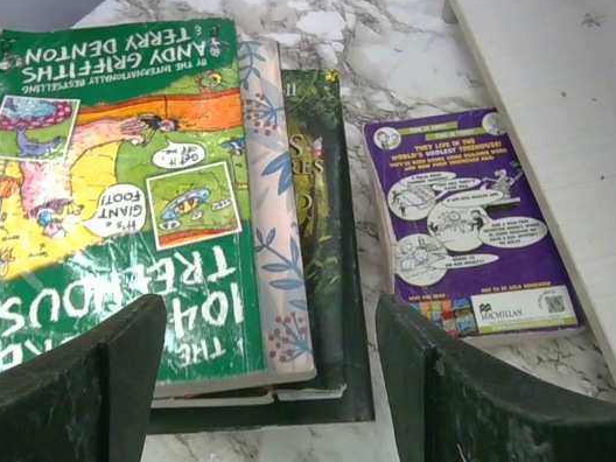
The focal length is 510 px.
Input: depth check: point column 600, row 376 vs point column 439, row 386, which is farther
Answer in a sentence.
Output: In terms of distance to the camera, between point column 600, row 376 and point column 439, row 386 the larger belongs to point column 600, row 376.
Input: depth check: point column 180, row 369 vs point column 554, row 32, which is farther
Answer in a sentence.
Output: In terms of distance to the camera, between point column 180, row 369 and point column 554, row 32 the larger belongs to point column 554, row 32.
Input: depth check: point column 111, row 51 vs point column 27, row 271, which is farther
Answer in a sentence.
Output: In terms of distance to the camera, between point column 111, row 51 and point column 27, row 271 the larger belongs to point column 111, row 51.
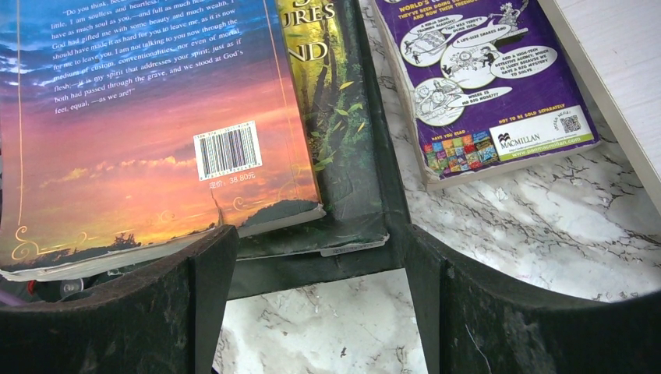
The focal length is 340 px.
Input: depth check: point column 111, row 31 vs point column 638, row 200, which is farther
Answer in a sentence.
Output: In terms of distance to the camera, between point column 111, row 31 and point column 638, row 200 the larger belongs to point column 638, row 200.
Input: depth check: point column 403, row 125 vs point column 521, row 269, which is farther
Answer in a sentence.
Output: In terms of distance to the camera, between point column 403, row 125 and point column 521, row 269 the larger belongs to point column 403, row 125.
